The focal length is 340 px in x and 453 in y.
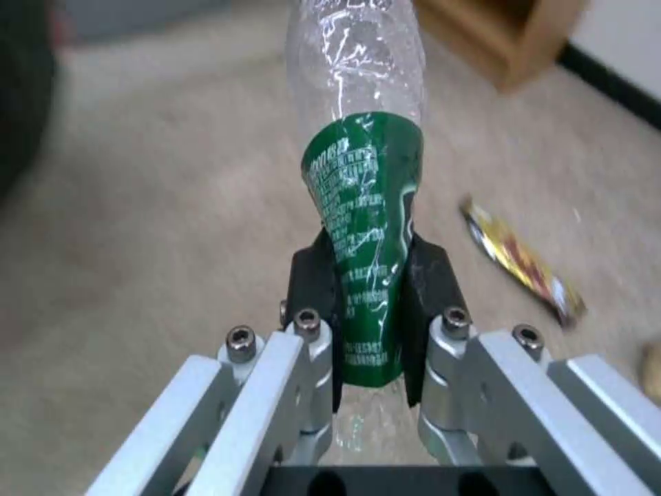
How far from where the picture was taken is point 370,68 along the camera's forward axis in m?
0.117

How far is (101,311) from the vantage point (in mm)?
364

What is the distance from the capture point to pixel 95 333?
35.0 centimetres

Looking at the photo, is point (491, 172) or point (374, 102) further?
point (491, 172)

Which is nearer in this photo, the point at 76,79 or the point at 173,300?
the point at 173,300

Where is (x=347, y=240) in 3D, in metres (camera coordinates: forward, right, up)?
(0.110, 0.005, 0.003)

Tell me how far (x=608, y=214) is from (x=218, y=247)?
716 mm

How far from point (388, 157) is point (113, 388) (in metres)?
0.341

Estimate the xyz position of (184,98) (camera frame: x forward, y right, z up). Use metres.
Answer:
(0.582, -0.256, 0.197)

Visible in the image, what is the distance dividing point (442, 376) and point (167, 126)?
1.841 feet

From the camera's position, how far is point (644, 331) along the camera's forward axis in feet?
1.661

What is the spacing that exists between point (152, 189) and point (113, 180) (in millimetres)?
52

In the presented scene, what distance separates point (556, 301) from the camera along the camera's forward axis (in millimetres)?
486

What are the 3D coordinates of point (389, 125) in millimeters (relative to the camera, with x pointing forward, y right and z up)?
(112, 19, 31)

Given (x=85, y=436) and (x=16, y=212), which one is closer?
(x=85, y=436)

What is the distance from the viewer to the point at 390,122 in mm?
112

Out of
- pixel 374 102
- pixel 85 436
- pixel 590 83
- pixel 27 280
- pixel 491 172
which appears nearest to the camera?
pixel 374 102

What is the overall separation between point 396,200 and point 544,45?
0.922m

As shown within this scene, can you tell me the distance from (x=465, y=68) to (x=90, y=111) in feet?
2.696

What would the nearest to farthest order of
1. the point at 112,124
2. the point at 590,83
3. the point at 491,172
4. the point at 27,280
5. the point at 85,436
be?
1. the point at 85,436
2. the point at 27,280
3. the point at 112,124
4. the point at 491,172
5. the point at 590,83

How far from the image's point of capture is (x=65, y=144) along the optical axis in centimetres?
47.5

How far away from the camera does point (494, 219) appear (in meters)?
0.570

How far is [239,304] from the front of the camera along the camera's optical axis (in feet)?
1.316
